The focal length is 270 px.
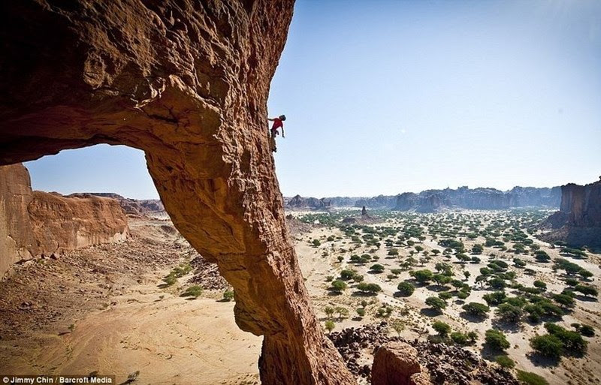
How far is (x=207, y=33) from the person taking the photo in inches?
241

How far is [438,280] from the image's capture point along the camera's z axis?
39719mm

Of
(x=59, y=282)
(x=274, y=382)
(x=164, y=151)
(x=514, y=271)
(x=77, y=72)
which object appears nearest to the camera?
(x=77, y=72)

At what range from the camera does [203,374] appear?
52.5 feet

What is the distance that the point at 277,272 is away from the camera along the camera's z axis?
9398 millimetres

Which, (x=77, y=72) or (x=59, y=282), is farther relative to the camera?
(x=59, y=282)

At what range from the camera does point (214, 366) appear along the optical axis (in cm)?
1694

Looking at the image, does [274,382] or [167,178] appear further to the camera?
[274,382]

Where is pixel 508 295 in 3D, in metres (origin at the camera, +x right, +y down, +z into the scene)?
(28.46, 14.10, 36.47)

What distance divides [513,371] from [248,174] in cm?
2499

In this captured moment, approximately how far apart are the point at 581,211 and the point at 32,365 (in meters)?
115

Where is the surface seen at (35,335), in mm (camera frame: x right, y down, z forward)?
(-18952, 10216, 19047)

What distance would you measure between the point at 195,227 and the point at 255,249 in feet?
7.32

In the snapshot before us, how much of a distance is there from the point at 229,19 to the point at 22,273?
3220 centimetres

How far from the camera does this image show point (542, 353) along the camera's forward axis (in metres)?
22.5

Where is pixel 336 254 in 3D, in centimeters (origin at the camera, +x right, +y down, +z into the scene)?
(830, 1403, 6062)

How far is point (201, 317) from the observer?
79.1 feet

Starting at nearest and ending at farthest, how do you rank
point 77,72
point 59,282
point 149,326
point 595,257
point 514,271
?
point 77,72
point 149,326
point 59,282
point 514,271
point 595,257

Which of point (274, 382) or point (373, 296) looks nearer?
point (274, 382)

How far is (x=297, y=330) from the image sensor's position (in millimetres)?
10164

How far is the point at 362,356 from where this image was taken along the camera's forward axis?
1758 centimetres

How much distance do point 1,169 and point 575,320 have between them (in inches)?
2298

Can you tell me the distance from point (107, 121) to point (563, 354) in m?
35.0
